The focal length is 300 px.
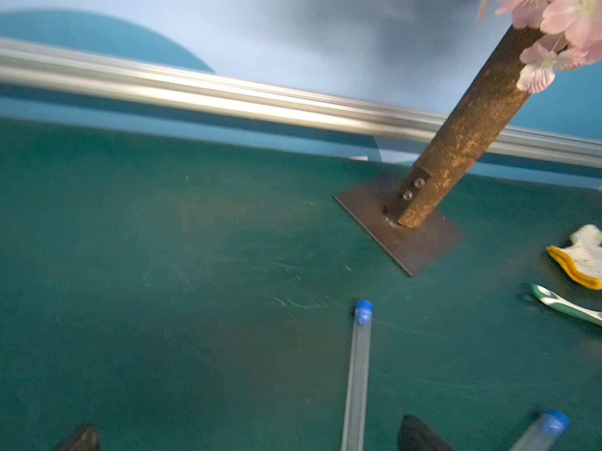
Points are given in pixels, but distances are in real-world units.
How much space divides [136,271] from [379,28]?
0.40 metres

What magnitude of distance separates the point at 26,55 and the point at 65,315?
10.78 inches

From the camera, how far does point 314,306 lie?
300 mm

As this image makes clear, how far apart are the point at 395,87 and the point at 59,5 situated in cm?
43.3

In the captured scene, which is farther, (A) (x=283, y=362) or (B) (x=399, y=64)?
(B) (x=399, y=64)

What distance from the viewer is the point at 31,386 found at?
0.18m

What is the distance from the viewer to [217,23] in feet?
1.16

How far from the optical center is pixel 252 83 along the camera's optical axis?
385 millimetres

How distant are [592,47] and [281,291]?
11.07 inches

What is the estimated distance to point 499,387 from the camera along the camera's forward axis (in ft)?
1.03

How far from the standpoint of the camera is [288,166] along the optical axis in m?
0.43

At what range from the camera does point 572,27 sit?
23.9cm

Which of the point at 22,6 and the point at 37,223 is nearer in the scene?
the point at 37,223

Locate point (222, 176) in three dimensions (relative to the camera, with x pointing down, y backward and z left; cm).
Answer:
(-5.9, -37.4, 10.2)

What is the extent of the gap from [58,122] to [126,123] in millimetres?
86

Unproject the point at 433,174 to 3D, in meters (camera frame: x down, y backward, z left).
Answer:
(-0.053, -0.374, -0.147)

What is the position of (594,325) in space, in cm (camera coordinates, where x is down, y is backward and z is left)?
(11.3, -41.6, -34.4)

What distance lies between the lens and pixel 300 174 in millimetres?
424

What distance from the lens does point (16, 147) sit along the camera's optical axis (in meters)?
0.30

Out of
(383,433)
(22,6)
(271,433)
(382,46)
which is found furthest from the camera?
(382,46)

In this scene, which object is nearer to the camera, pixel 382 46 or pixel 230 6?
pixel 230 6

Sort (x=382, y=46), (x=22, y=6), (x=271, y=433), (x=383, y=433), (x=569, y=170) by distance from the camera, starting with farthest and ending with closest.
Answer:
(x=569, y=170) > (x=382, y=46) > (x=22, y=6) > (x=383, y=433) > (x=271, y=433)

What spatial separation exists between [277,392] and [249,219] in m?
0.17
